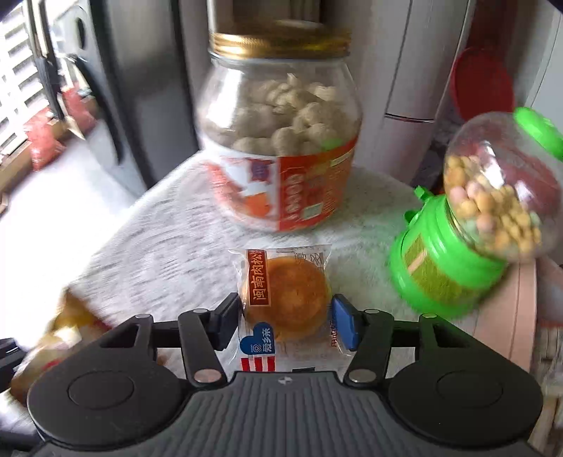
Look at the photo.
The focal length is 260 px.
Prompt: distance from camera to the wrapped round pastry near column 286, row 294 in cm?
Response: 12.9 cm

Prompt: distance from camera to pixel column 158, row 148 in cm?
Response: 62.1 cm

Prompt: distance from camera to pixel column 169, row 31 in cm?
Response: 31.0 cm

